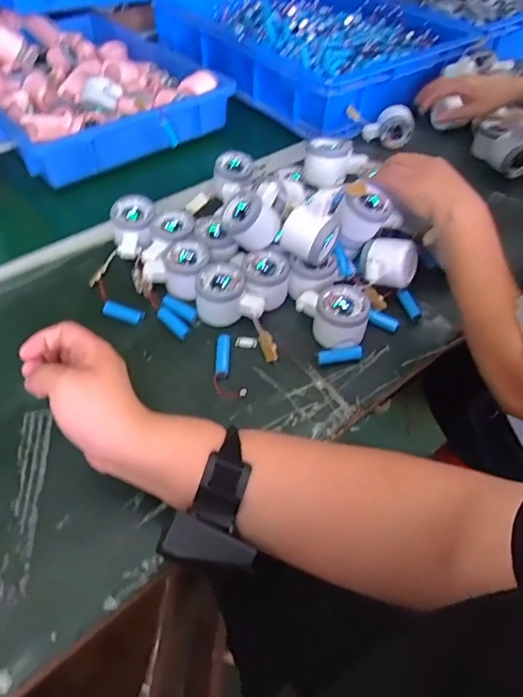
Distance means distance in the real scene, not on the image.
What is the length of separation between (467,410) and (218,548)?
1.670 feet

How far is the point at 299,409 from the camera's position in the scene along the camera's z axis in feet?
1.708

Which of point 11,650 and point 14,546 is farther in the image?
point 14,546

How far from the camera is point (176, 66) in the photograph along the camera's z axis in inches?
35.35

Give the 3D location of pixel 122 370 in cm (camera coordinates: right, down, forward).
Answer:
(-12.0, 1.8, 42.2)

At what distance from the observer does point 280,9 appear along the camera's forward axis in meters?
0.847

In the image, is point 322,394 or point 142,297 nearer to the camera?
point 322,394

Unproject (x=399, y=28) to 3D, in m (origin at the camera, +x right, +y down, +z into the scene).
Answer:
(0.263, -0.611, 0.892)

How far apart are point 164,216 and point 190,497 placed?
0.380 m

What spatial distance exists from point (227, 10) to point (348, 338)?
80.3cm

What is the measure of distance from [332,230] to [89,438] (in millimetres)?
342

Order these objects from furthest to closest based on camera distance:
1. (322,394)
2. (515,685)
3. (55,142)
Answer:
(55,142)
(322,394)
(515,685)

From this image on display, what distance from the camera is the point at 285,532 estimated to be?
1.315ft

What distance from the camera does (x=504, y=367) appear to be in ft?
1.584

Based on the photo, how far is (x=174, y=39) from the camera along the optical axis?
97.1 cm

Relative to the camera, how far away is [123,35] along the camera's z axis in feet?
3.234

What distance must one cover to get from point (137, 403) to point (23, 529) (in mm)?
156

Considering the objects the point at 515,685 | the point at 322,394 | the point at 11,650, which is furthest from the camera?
the point at 322,394

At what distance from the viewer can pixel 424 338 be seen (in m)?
0.584

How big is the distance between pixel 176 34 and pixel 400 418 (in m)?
1.044

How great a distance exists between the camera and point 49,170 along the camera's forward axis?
2.283ft

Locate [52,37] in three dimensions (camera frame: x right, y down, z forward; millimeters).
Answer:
(-441, -654, 959)

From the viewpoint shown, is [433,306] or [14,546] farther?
[433,306]
